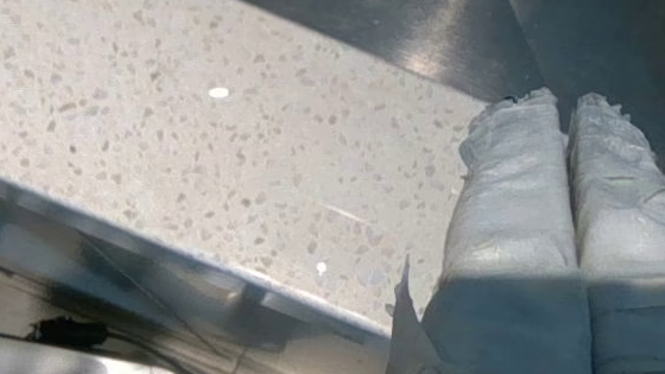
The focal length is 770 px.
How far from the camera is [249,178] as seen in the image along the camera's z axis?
0.292 metres

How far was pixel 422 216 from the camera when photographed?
0.283m

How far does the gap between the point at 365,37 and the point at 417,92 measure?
11.72 inches

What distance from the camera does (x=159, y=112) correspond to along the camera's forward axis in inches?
11.95

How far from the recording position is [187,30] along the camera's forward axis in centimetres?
31.5

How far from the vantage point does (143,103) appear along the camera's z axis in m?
0.305

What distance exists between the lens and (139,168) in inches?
11.63

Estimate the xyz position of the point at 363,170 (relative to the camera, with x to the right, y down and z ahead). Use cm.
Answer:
(1.3, -0.6, 29.1)

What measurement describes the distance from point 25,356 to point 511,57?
635mm

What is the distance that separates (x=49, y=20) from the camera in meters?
0.320

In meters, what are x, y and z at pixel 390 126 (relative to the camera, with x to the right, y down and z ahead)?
(0.023, -0.023, 0.297)

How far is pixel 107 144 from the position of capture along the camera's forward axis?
0.983 ft

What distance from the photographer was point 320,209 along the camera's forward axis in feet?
0.937

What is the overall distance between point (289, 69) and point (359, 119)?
35 mm

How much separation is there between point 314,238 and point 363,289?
26mm

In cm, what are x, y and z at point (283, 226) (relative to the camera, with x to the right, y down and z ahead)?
(-1.6, 1.4, 28.4)
